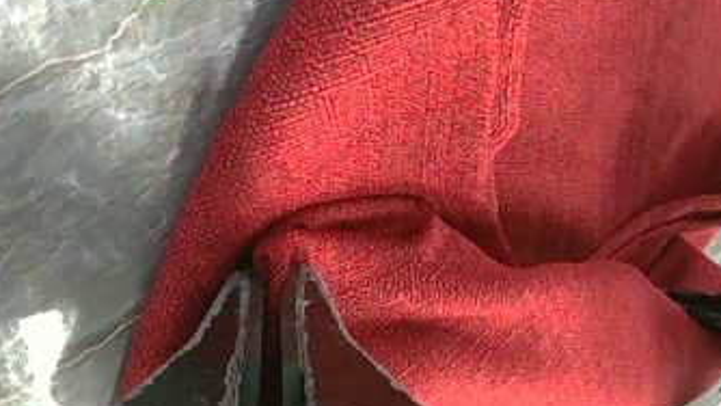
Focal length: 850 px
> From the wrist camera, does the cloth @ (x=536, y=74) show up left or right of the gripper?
right
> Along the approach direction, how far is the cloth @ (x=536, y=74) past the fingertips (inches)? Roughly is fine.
2
